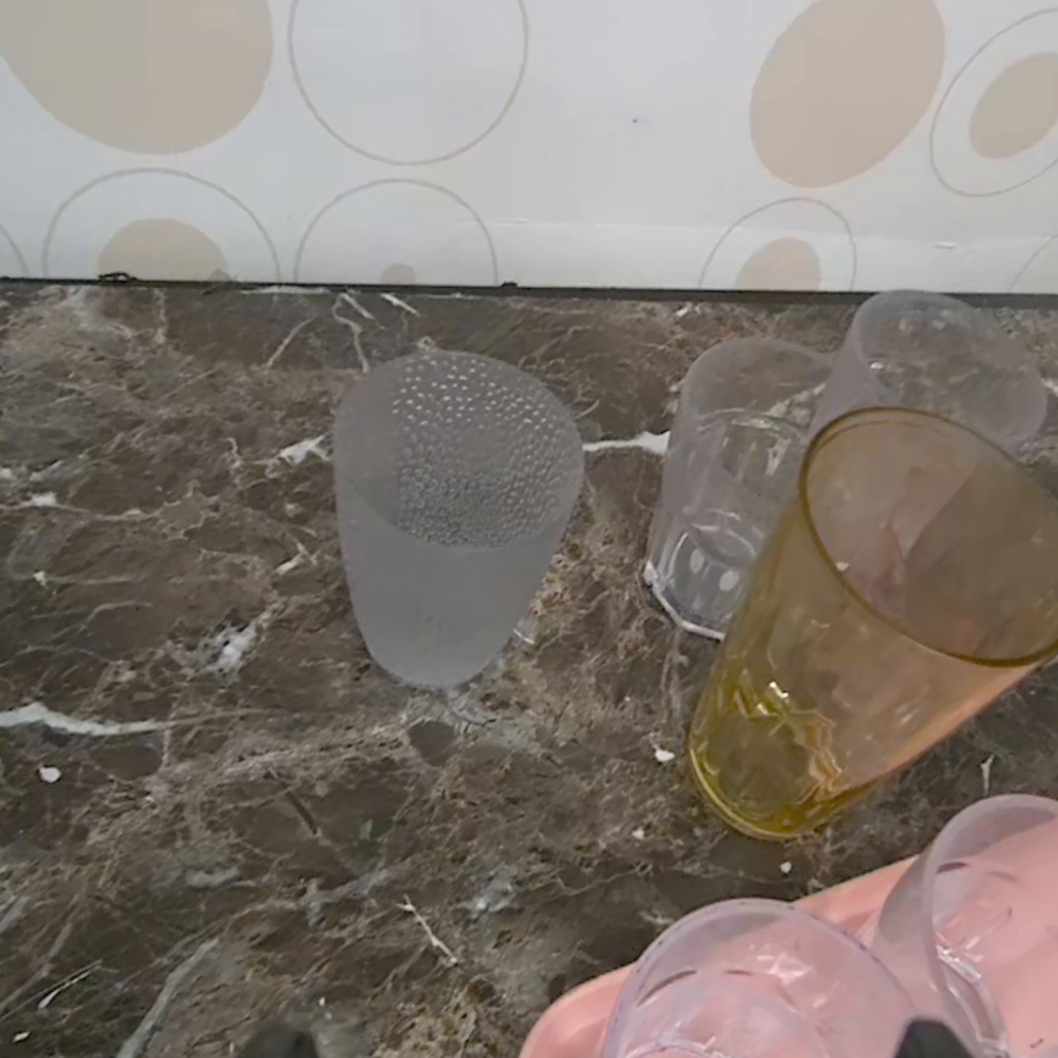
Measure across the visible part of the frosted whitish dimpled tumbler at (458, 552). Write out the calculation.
Real span ≈ 10.8 cm
Edge pixels: (458, 351), (458, 684)
Span in pixels = 684 - 351 = 333 px
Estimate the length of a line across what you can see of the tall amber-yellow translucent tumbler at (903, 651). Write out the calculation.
Real span ≈ 7.1 cm
Edge pixels: (752, 584), (1000, 694)
Span in pixels = √((1000 - 752)² + (694 - 584)²) = 271 px
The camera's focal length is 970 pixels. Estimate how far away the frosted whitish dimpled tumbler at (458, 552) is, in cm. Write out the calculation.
Distance from the camera = focal length × real span / span in pixels = 970 × 10.8 / 333 = 31.5 cm
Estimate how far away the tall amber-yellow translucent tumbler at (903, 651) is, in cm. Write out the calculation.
Distance from the camera = focal length × real span / span in pixels = 970 × 7.1 / 271 = 25.4 cm
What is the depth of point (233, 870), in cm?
30.6
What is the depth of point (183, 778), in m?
0.319
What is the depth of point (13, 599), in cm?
34.1
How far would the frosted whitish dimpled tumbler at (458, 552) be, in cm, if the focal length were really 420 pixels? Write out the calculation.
Distance from the camera = focal length × real span / span in pixels = 420 × 10.8 / 333 = 13.6 cm
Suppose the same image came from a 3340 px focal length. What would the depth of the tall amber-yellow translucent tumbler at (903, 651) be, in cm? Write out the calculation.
Distance from the camera = focal length × real span / span in pixels = 3340 × 7.1 / 271 = 87.5 cm
